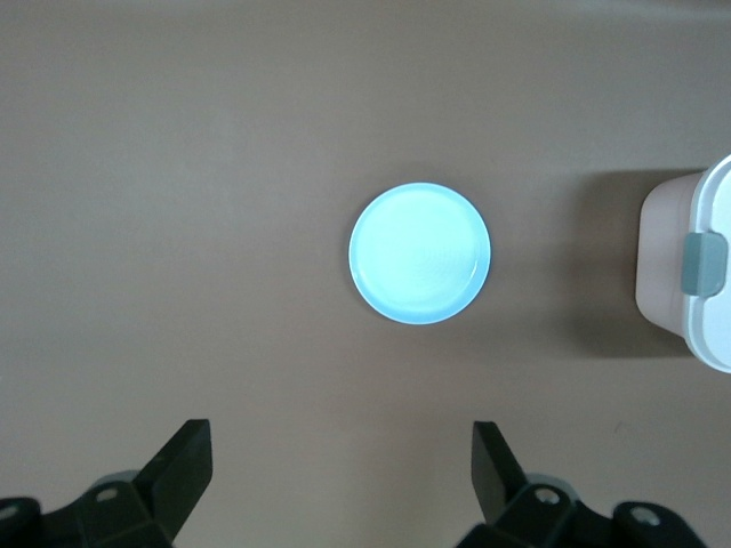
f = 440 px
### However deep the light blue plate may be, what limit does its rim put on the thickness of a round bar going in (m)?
0.174

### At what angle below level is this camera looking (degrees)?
83

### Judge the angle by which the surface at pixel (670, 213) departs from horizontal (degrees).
82

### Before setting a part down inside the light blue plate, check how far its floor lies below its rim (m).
0.013

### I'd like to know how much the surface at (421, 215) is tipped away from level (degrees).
3

